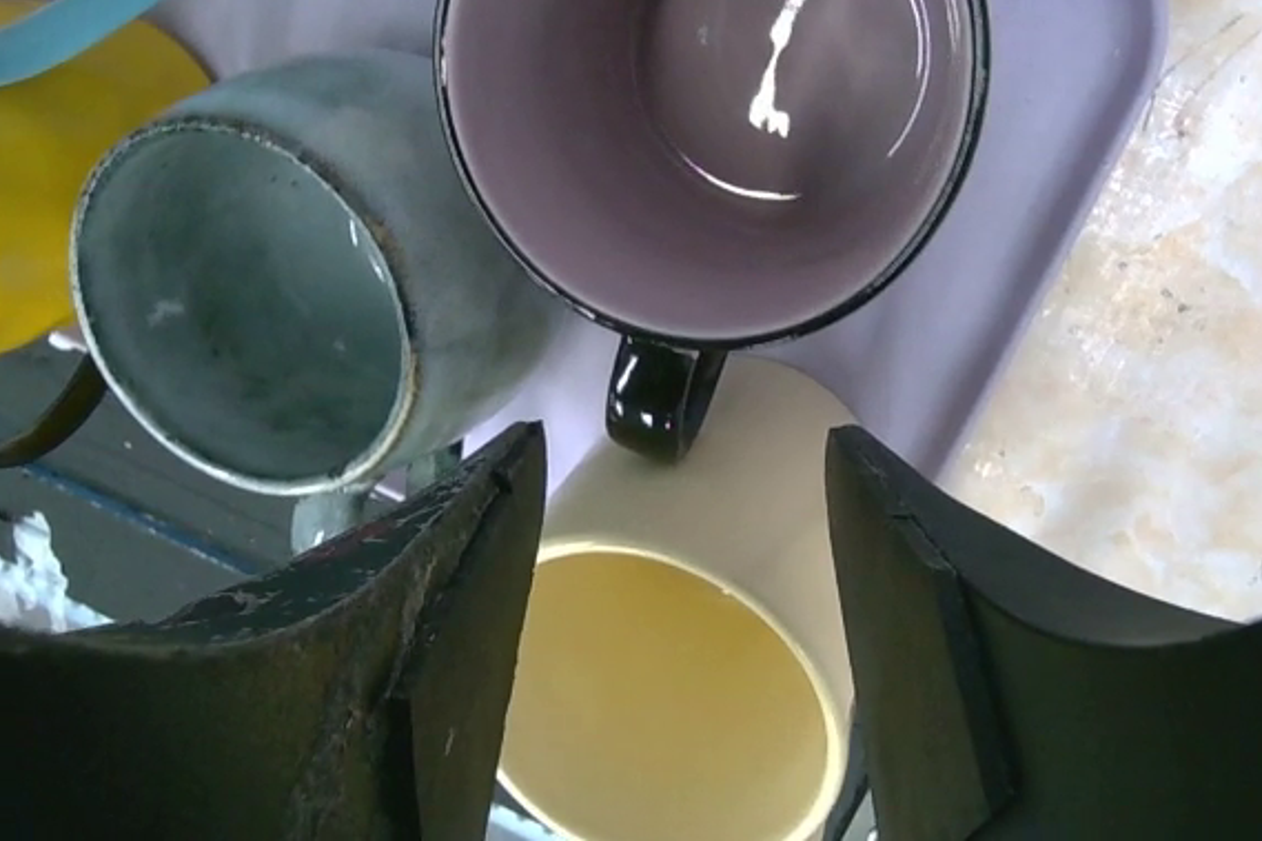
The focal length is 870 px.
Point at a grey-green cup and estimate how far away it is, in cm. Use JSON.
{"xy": [304, 309], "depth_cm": 23.0}
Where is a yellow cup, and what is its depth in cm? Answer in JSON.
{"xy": [58, 118], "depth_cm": 19.8}
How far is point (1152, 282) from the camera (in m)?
0.213
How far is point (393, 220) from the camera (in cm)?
15.8
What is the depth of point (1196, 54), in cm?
19.4
